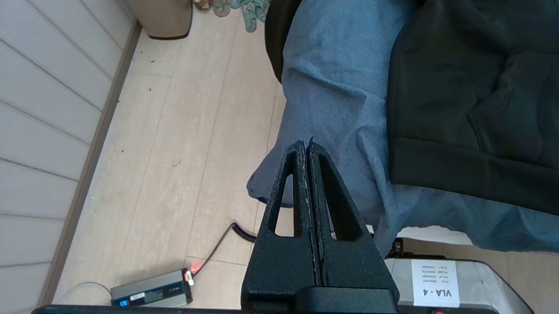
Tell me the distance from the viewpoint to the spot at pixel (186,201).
705 mm.
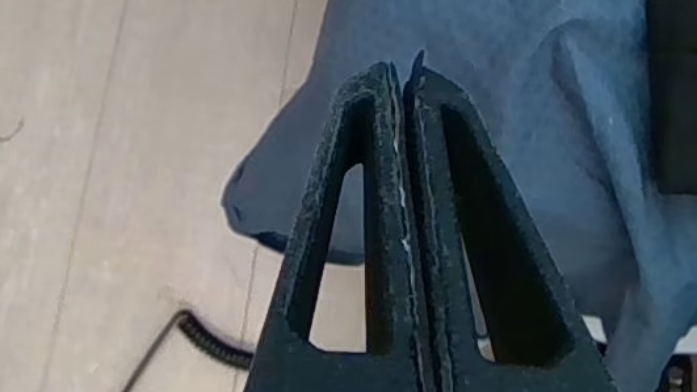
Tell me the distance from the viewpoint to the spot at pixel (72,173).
709 mm.
